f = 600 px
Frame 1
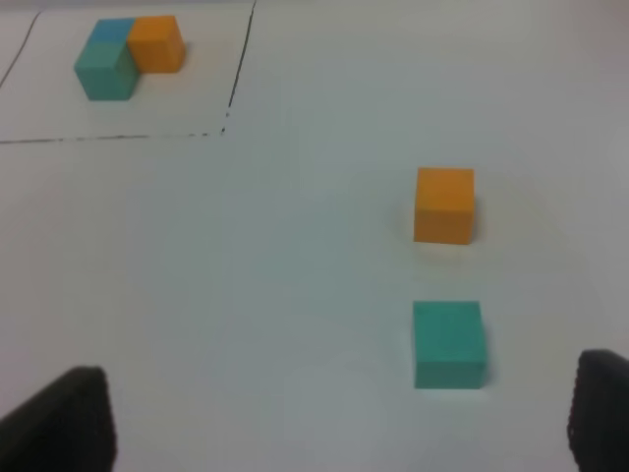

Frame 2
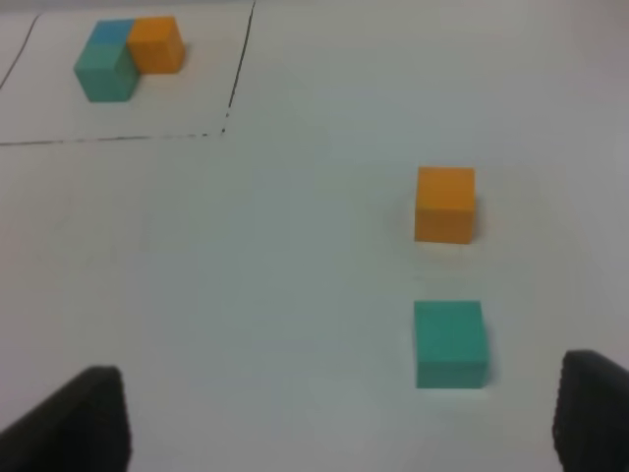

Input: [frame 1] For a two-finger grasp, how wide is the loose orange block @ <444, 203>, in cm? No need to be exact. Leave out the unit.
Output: 4
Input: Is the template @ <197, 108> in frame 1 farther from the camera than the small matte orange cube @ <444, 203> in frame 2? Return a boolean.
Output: true
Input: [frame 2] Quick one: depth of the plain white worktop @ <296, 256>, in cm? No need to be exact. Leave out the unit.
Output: 44
